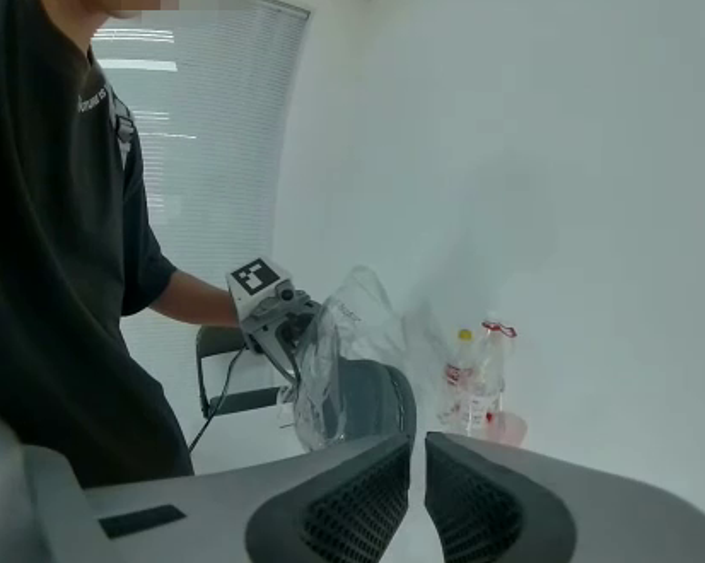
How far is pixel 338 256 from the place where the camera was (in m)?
0.924

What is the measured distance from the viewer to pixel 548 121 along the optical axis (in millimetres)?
362

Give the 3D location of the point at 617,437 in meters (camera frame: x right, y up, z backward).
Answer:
(0.415, -0.253, -0.229)

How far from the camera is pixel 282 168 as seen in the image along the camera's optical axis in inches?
52.83

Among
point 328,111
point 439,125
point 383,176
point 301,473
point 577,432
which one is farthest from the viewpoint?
point 328,111

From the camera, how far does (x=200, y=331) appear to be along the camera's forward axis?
1165 mm

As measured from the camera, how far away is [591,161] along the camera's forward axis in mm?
297

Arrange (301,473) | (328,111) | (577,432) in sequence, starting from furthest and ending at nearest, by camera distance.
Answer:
(328,111), (577,432), (301,473)

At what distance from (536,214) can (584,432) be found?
415mm

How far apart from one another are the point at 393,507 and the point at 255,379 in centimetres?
151.3

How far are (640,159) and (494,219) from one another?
294mm

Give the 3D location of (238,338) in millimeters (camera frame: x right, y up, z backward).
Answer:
(-552, -261, -1214)

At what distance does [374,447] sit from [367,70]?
1136 millimetres

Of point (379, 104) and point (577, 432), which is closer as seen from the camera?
point (577, 432)

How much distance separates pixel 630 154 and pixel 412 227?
19.60 inches

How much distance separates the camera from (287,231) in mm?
1285

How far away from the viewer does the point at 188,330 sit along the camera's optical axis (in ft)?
3.870

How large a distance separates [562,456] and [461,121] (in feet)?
2.527

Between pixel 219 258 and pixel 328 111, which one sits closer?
pixel 328 111

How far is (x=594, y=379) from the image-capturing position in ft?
0.920

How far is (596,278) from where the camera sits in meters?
0.293

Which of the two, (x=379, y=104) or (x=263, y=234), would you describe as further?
(x=263, y=234)

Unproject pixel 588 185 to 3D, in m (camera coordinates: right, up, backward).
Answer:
(0.378, 0.176, -0.306)
